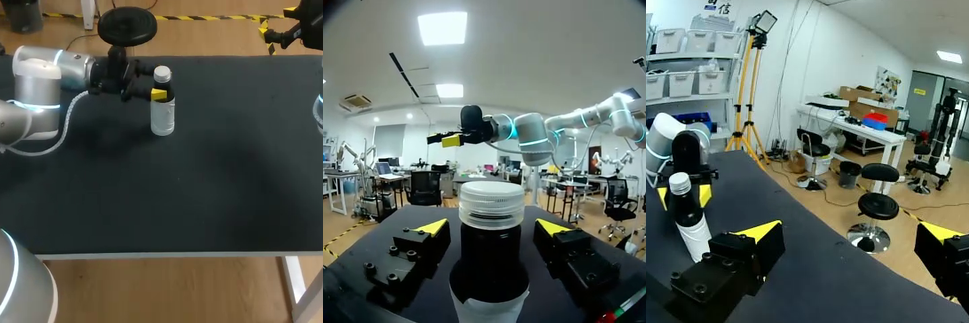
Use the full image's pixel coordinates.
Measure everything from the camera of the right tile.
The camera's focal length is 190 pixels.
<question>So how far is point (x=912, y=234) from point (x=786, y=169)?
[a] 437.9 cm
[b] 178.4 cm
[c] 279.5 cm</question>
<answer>[b] 178.4 cm</answer>
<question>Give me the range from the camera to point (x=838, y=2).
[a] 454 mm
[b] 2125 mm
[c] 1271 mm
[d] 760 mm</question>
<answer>[b] 2125 mm</answer>
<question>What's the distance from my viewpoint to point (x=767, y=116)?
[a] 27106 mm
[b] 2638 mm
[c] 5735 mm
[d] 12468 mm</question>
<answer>[b] 2638 mm</answer>
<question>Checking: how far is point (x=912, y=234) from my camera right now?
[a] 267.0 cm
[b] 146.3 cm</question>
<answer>[b] 146.3 cm</answer>
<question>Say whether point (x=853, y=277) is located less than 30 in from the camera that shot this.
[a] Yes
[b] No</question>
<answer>[a] Yes</answer>
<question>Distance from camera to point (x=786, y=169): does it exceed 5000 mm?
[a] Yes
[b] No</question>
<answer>[b] No</answer>
